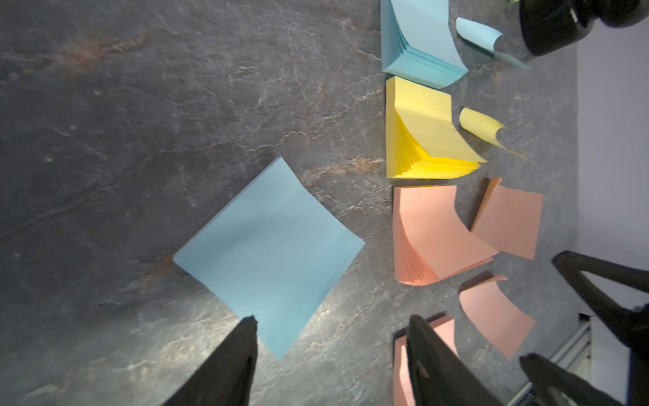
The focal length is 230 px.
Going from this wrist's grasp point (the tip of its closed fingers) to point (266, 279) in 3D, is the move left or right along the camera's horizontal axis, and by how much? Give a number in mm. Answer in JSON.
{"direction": "left", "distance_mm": 35}

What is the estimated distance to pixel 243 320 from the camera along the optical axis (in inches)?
3.50

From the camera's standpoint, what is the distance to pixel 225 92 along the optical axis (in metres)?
0.13

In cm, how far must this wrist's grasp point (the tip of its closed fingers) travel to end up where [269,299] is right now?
5.1

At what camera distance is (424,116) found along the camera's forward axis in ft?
0.64

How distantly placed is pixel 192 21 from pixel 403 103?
15.1 centimetres

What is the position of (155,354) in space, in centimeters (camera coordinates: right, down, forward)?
(-8.9, 7.5, 11.8)

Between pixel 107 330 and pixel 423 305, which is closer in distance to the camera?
pixel 107 330

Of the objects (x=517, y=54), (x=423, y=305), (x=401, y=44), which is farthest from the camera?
(x=517, y=54)

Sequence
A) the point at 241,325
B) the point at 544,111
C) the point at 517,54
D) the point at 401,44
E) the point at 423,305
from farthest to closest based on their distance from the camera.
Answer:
the point at 544,111 → the point at 517,54 → the point at 423,305 → the point at 401,44 → the point at 241,325

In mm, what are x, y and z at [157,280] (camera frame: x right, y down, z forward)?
(-88, 39, 118)

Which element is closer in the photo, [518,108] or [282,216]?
[282,216]

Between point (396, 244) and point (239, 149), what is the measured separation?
14.1 centimetres

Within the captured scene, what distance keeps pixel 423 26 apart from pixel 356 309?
221 mm

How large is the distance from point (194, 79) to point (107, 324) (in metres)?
0.12

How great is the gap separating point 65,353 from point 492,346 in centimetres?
38.5

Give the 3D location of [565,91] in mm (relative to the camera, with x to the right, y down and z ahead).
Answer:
(419, -180, 401)

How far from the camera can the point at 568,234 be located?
0.41 metres

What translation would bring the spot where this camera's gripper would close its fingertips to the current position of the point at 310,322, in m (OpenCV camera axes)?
(-0.012, 0.030, 0.065)

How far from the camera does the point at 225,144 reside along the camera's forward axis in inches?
5.26

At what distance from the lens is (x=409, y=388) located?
7.57 inches

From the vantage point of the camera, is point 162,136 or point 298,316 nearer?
point 162,136

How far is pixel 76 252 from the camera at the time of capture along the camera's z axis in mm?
104

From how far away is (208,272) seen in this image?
12.6 centimetres

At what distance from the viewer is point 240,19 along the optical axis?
13.7 centimetres

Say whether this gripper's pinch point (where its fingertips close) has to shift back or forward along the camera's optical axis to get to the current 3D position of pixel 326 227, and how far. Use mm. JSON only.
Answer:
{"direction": "forward", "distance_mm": 53}

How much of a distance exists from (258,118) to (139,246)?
0.09 m
